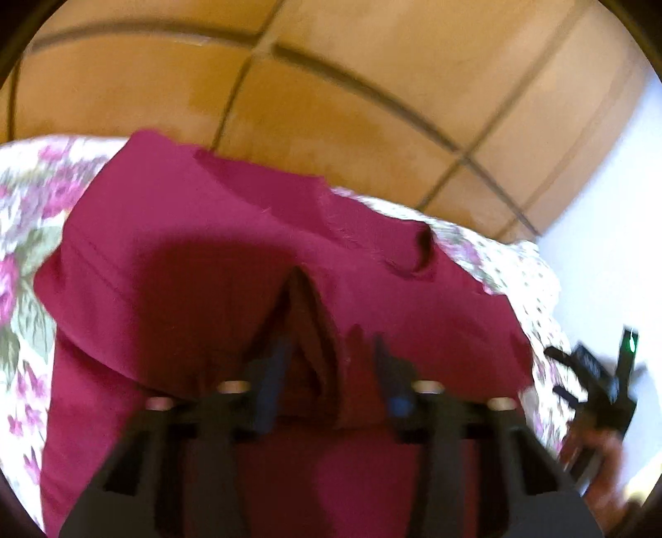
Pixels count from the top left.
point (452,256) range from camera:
38.7 cm.
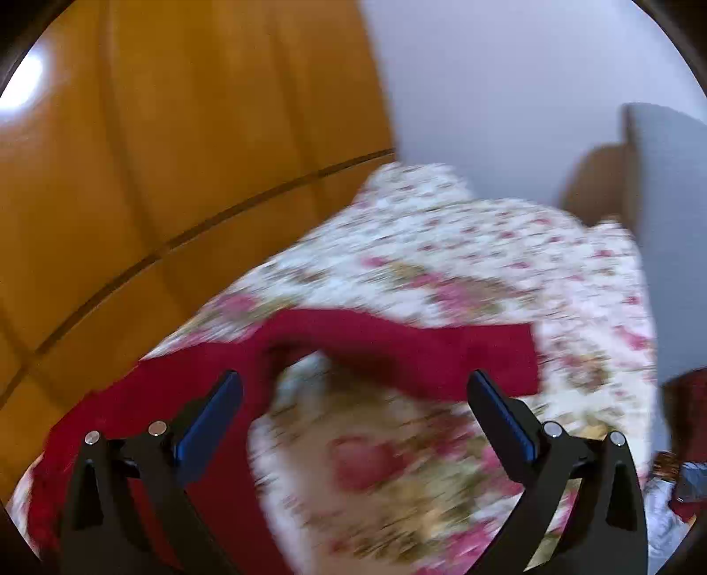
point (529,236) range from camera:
48.8 cm.
